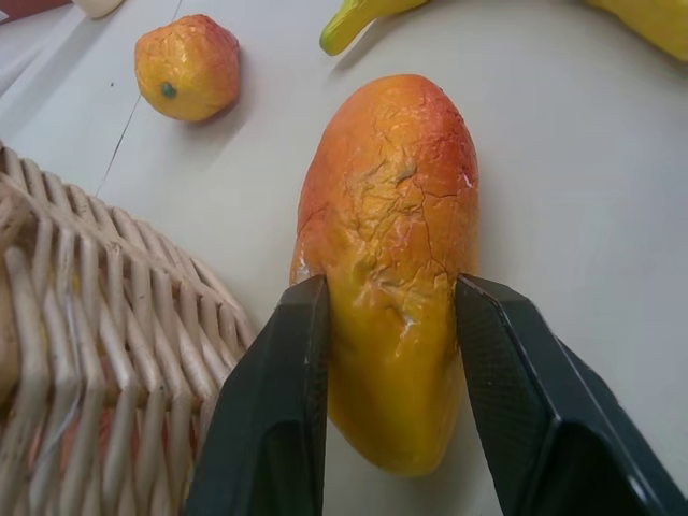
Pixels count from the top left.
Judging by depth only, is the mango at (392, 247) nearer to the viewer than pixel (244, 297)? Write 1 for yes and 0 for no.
1
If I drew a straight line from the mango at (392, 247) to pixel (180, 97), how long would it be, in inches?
about 6.4 inches
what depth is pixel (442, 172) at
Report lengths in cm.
about 10.1 centimeters
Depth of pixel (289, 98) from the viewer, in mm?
about 216 millimeters
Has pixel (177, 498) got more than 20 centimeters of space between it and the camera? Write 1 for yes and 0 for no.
0
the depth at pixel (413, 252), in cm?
about 9.2 centimeters
